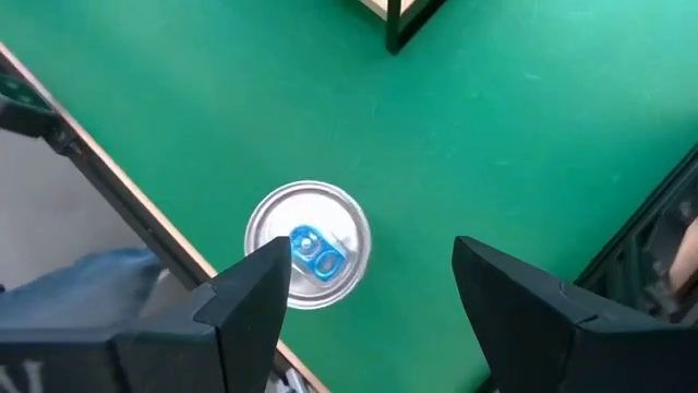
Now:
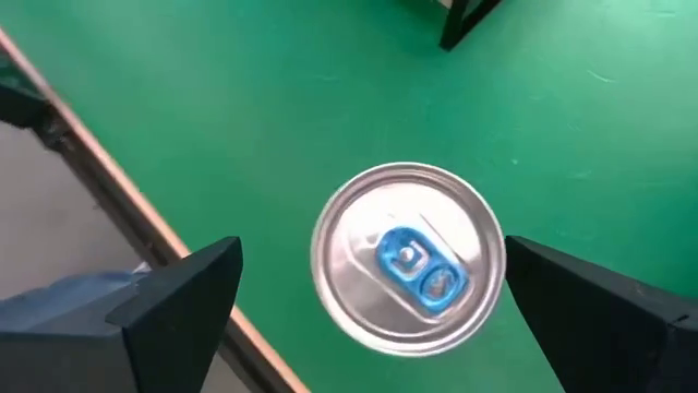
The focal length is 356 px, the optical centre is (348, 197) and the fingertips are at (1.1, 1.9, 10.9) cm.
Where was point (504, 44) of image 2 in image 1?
[443, 46]
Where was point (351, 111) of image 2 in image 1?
[310, 111]
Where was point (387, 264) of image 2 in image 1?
[292, 247]
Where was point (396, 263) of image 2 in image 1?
[299, 249]
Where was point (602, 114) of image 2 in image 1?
[528, 107]
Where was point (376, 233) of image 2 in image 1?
[286, 225]
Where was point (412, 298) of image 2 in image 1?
[310, 268]
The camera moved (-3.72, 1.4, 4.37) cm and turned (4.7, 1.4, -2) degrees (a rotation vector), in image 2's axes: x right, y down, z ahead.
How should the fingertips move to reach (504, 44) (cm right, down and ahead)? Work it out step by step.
Match in image 1: (443, 46)
Lens distortion: small
With the camera's turn undone = (443, 46) rotated by (-4.7, -1.4, 2) degrees = (436, 83)
Disparity in x = 436 - 504 = -68 px
Pixels from centre = 436 - 348 = 88 px
Depth = (focal length × move right - pixels from centre × move ahead) / disparity = (356 × (-3.72) - 88 × 4.37) / (-68) = (-1324.32 - 384.56) / (-68) = -1708.88 / (-68) = 25.1 cm
Right of the camera ≈ 11.1 cm
Down from the camera ≈ -10.9 cm
Offset = (right, down, depth) - fingertips = (11.1, -10.9, 25.1) - (1.1, 1.9, 10.9) = (10.0, -12.8, 14.2) cm
If I closed now, would that point be between the fingertips? no
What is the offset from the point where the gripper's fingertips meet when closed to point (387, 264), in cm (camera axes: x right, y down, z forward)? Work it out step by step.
Match in image 1: (292, 247)
Lens distortion: small
With the camera's turn undone = (292, 247) rotated by (-4.7, -1.4, 2) degrees = (280, 275)
Disparity in x = 280 - 387 = -107 px
Pixels from centre = 280 - 348 = -68 px
Depth = (focal length × move right - pixels from centre × move ahead) / disparity = (356 × (-3.72) - (-68) × 4.37) / (-107) = (-1324.32 - (-297.16)) / (-107) = -1027.16 / (-107) = 9.6 cm
Right of the camera = (x - centre x) × depth / focal length = (387 - 348) × 9.6 / 356 = 1.1 cm
Down from the camera = (y - centre y) × depth / focal length = (264 - 197) × 9.6 / 356 = 1.8 cm
Offset = (right, down, depth) - fingertips = (1.1, 1.8, 9.6) - (1.1, 1.9, 10.9) = (0.0, -0.1, -1.3) cm
If I closed now, would that point be between the fingertips? yes
